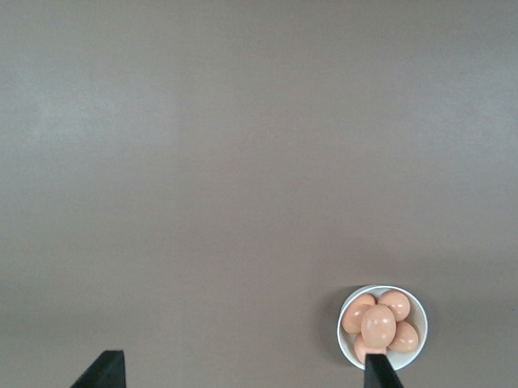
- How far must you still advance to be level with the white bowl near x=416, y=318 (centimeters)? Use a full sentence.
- Depth-wise, along the approach, the white bowl near x=416, y=318 lies in front of the fingers by 36.7 cm.
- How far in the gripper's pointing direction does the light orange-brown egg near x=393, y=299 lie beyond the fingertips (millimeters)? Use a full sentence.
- The approach-axis offset between the TCP and the light orange-brown egg near x=393, y=299 is 357 mm.
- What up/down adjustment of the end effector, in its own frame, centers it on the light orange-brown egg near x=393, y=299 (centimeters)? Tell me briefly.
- It's 9.3 cm down.
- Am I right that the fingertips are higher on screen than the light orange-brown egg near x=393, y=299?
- No.
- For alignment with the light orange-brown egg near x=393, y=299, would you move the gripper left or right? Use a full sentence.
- With the gripper as reference, the light orange-brown egg near x=393, y=299 sits to the right.
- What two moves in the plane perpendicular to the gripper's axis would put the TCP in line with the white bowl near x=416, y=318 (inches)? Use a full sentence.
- Move the gripper 8.0 in to the right and 4.9 in down.
